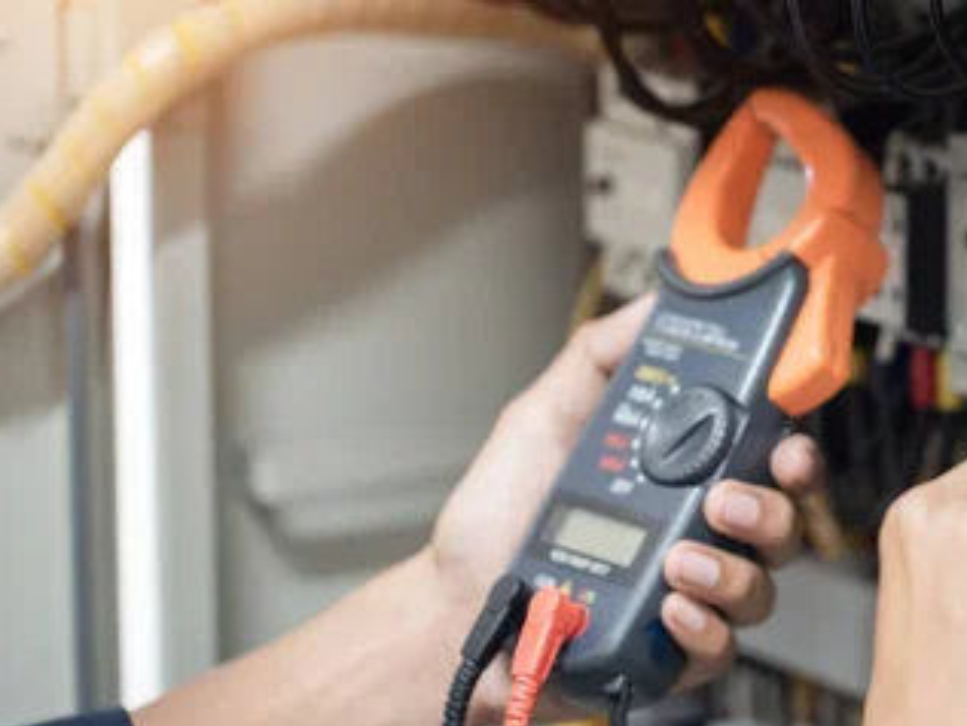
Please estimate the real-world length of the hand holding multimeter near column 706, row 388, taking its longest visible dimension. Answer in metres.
About 0.229 metres
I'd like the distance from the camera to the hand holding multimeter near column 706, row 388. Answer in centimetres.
About 142.3 centimetres
